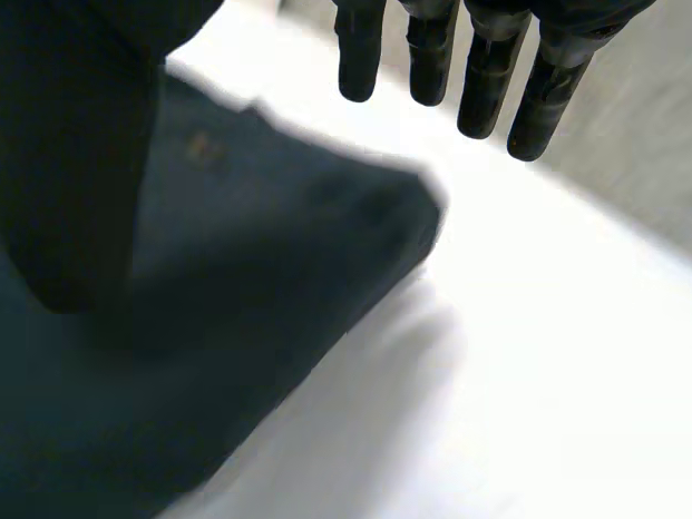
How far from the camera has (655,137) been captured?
1.775ft

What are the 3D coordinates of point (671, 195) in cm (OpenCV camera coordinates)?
(40.6, -8.0, 54.5)

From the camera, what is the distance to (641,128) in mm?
548

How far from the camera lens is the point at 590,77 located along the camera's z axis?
1.869ft

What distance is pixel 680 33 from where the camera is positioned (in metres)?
0.502

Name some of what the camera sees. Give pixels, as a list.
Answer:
- shorts (213, 306)

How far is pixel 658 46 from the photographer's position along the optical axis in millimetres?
517

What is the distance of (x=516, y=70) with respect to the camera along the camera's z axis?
62.7 centimetres

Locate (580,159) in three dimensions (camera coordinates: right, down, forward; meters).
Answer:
(0.322, -0.137, 0.601)

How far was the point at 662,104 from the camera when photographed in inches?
20.82

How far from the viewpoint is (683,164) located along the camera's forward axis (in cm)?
53.0
